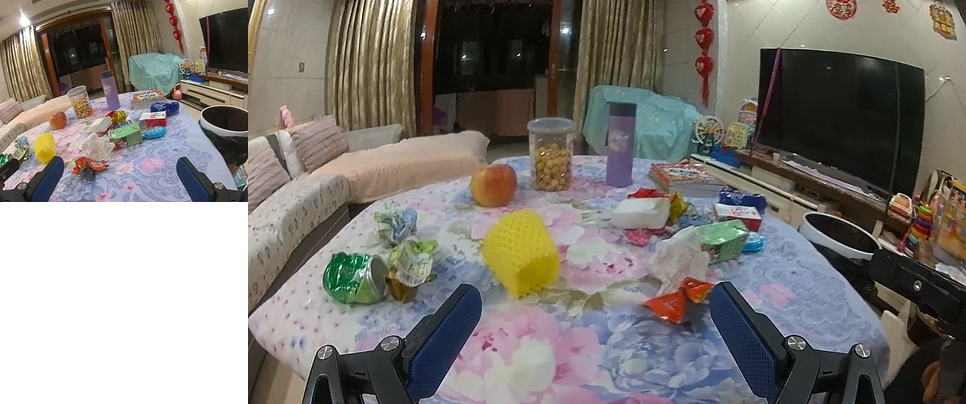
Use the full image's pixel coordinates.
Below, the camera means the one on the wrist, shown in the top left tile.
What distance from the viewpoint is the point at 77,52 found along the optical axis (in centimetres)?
350.2

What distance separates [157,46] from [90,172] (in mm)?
3127

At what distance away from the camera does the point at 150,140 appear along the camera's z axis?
35.5cm

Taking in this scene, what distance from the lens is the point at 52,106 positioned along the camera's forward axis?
176.0 centimetres

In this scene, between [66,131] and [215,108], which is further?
[66,131]

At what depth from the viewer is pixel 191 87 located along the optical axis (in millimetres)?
1740

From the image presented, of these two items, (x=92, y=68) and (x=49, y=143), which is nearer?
(x=49, y=143)

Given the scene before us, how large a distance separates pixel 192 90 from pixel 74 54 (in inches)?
124.81

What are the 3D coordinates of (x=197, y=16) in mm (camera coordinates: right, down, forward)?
(1130, -1343, 1547)

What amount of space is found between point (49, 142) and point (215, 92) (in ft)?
5.266

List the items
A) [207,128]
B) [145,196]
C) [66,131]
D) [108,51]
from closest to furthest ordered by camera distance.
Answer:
[145,196]
[207,128]
[66,131]
[108,51]

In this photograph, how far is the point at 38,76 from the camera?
2.416 meters

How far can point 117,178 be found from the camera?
239 millimetres

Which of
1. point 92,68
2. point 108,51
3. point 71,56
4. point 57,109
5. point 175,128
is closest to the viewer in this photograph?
point 175,128

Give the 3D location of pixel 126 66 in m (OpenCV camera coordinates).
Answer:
(0.063, -0.723, 2.799)

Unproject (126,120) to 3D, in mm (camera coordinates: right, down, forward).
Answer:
(7, 56, 400)

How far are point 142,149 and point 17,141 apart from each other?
0.511 meters

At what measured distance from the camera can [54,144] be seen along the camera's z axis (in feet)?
1.171

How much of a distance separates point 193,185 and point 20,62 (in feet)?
10.908

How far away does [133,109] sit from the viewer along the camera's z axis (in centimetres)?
61.2

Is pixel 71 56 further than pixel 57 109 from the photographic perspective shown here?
Yes

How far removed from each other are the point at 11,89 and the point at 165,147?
3.321 metres

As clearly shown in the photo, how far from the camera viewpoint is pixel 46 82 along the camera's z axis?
2552 millimetres
